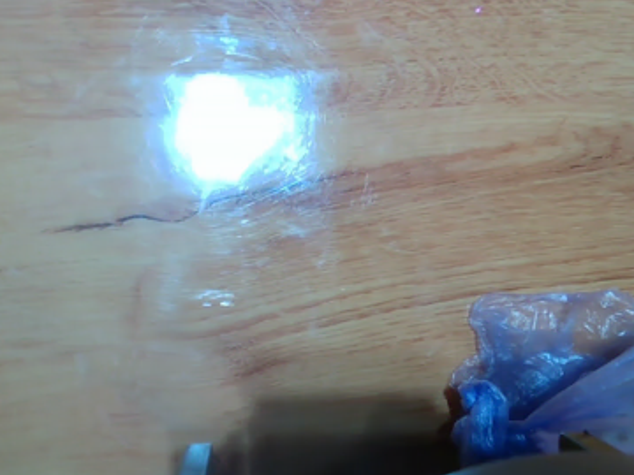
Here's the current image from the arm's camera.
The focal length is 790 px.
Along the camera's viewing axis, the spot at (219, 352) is 42.1 centimeters out.
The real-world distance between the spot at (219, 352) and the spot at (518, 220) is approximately 17.4 centimeters.
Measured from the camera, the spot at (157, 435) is 41.8 centimeters away.
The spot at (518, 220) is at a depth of 43.5 centimeters.
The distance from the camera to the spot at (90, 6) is 41.6 centimeters.
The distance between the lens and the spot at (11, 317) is 41.1 centimeters.
